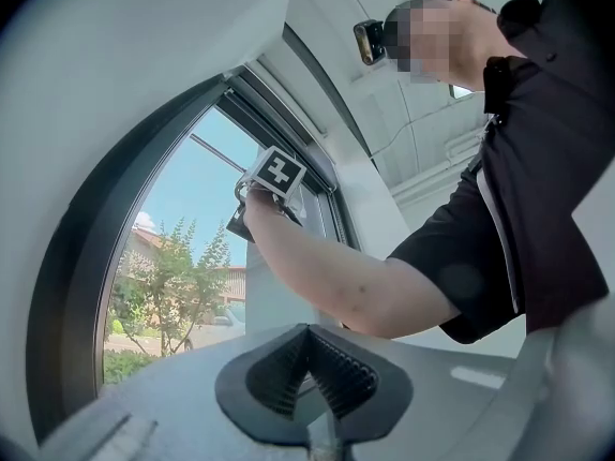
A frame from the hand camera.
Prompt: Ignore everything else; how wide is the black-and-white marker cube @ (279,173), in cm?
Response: 7.3cm

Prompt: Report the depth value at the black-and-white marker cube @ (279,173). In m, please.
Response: 0.227m

